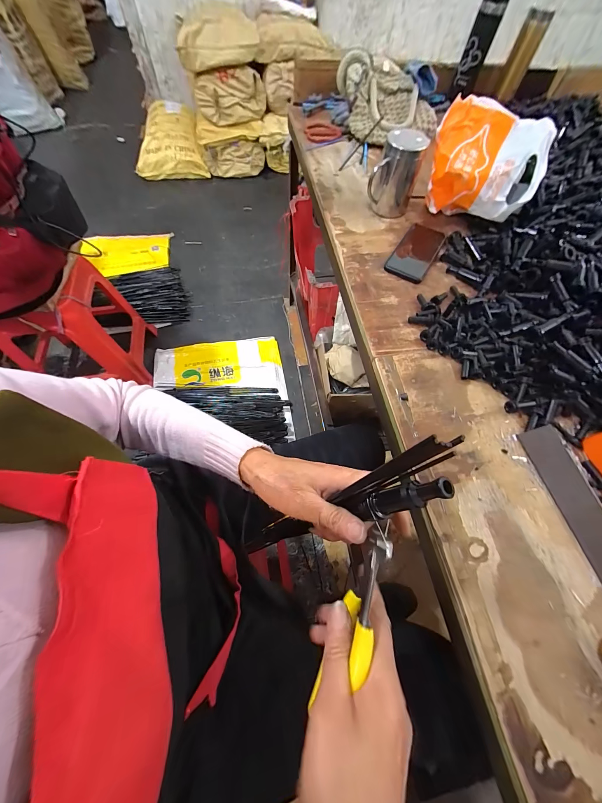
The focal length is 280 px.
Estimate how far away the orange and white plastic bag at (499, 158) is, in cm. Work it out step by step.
Edge pixels: (483, 97), (450, 215)
Physical size ≈ 23.5 cm
Apparent size = √((483 - 450)² + (215 - 97)²) = 123 px
Depth = focal length × physical size / apparent size = 280 × 23.5 / 123 = 53.5 cm
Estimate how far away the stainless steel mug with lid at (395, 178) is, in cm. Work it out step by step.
Edge pixels: (411, 127), (379, 216)
Physical size ≈ 18.8 cm
Apparent size = √((411 - 379)² + (216 - 127)²) = 95 px
Depth = focal length × physical size / apparent size = 280 × 18.8 / 95 = 55.4 cm
